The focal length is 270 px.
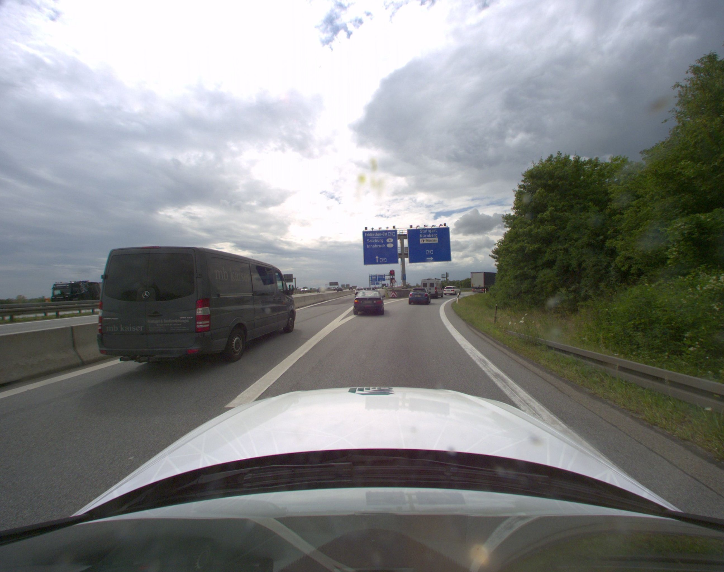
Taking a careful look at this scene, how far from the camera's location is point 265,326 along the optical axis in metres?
7.14

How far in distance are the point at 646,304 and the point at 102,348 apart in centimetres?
1081

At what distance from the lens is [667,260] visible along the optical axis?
7291mm

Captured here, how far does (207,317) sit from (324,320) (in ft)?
26.8

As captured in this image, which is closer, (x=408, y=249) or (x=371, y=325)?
(x=371, y=325)

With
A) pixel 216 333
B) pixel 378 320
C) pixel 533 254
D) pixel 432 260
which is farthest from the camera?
pixel 432 260

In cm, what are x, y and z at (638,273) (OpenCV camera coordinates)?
(1101, -45, 1100)

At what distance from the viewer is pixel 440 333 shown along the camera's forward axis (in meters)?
8.52

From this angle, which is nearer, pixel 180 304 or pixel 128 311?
pixel 128 311

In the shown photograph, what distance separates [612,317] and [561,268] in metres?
6.31

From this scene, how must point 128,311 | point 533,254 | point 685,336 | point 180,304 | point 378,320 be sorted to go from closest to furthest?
point 128,311 → point 180,304 → point 685,336 → point 378,320 → point 533,254

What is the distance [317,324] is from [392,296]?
79.2 feet

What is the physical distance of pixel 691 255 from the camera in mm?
7088

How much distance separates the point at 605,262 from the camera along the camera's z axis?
11422 mm

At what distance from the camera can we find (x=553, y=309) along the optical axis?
508 inches

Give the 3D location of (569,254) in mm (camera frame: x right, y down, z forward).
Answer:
(9910, -1476, 13295)

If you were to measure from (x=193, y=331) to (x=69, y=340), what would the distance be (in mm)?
1373

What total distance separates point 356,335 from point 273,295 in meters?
2.78

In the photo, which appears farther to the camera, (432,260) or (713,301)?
(432,260)

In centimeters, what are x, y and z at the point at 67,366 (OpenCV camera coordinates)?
(-400, 109, 361)

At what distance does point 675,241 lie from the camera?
708 cm

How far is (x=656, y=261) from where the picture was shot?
28.0 feet

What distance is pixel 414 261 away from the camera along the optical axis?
44.6 metres
